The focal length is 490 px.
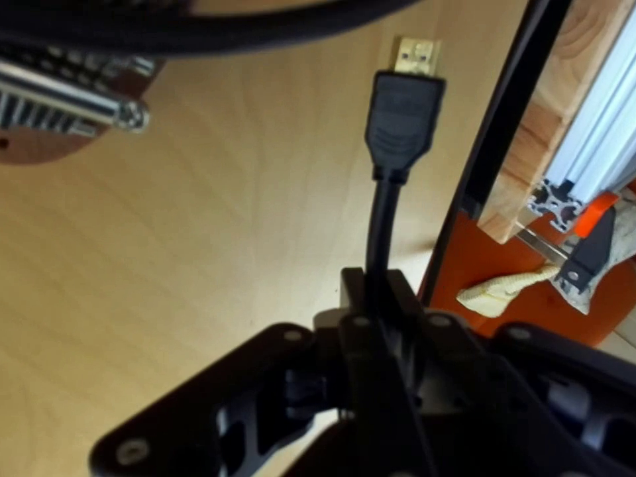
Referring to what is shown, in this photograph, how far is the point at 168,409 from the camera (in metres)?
0.09

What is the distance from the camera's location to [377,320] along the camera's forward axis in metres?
0.13

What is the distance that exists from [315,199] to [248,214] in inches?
1.36

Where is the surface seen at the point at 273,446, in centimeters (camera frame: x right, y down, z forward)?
(-1.1, 4.9, 11.4)

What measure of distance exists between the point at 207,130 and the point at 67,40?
6.5cm

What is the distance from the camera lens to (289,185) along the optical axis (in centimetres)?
18.5

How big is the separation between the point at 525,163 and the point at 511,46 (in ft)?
0.62

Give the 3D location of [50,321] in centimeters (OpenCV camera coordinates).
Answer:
(-8.5, 2.6, 14.9)

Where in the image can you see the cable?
(382, 224)

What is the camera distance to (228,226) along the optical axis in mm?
177

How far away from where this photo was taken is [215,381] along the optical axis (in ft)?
0.33

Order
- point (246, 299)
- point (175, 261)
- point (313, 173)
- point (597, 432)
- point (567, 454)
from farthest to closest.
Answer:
point (246, 299)
point (313, 173)
point (175, 261)
point (597, 432)
point (567, 454)

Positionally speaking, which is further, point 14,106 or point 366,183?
point 366,183

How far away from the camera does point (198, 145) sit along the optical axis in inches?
5.65

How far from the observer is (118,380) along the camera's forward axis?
19.3 cm

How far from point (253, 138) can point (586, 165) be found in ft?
1.03

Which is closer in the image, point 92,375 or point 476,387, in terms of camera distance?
point 476,387

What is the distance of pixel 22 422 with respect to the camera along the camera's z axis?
0.558ft
